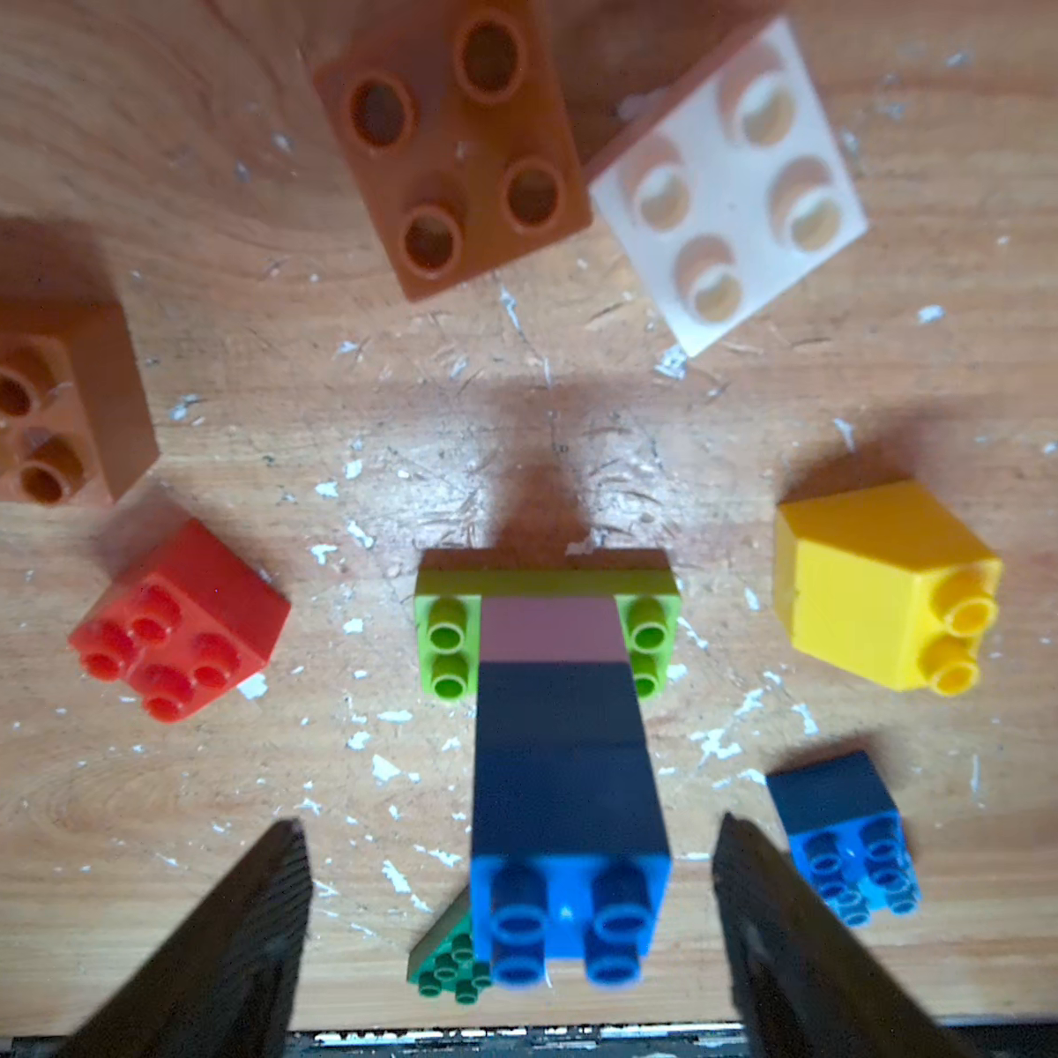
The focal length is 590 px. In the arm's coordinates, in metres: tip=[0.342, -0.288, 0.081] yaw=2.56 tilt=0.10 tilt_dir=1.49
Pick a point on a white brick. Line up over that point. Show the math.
White brick: pixel (730, 182)
Where the gripper would land: (505, 846)
Gap right in the image ≈ 0.036 m
Gap up in the image ≈ 0.086 m
Image right, in the arm's axes = (cos(yaw), sin(yaw)) = (cos(2.56), sin(2.56)) = (-0.836, 0.549)
Image up, in the arm's axes = (-sin(yaw), cos(yaw)) = (-0.549, -0.836)
Move = gap right * image right + gap up * image up = 0.036 * (-0.836, 0.549) + 0.086 * (-0.549, -0.836) = (-0.077, -0.052) m
Target = tip + move = (0.342, -0.288) + (-0.077, -0.052) = (0.265, -0.340) m
Length of the move = sqrt((-0.077)^2 + (-0.052)^2) = 0.093 m
Lined up already (within 0.02 m)? 0.093 >= 0.02, so no
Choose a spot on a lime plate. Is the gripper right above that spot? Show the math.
Lime plate: pixel (446, 635)
Where the gripper would land: (505, 846)
Gap right in the image ≈ -0.012 m
Gap up in the image ≈ -0.004 m
Image right, in the arm's axes = (cos(yaw), sin(yaw)) = (cos(2.56), sin(2.56)) = (-0.836, 0.549)
Image up, in the arm's axes = (-sin(yaw), cos(yaw)) = (-0.549, -0.836)
Move = gap right * image right + gap up * image up = -0.012 * (-0.836, 0.549) + (-0.004) * (-0.549, -0.836) = (0.012, -0.003) m
Target = tip + move = (0.342, -0.288) + (0.012, -0.003) = (0.354, -0.291) m
Length of the move = sqrt(0.012^2 + (-0.003)^2) = 0.012 m
Lined up (within 0.02 m)? 0.012 < 0.02, so yes
